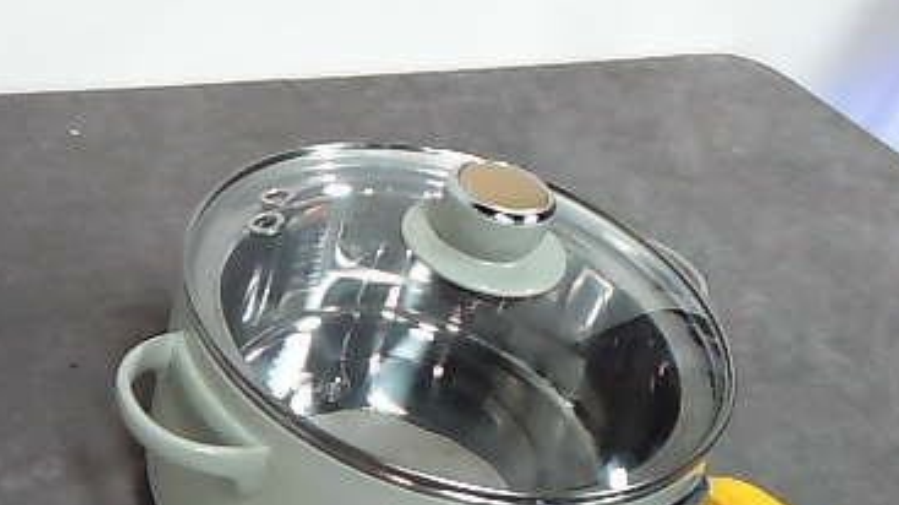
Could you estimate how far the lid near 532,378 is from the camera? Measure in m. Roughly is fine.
around 0.56 m
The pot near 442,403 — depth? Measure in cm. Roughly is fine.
around 59 cm
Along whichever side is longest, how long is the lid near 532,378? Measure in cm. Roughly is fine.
around 23 cm
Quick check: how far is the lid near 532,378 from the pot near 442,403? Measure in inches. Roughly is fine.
around 2 in
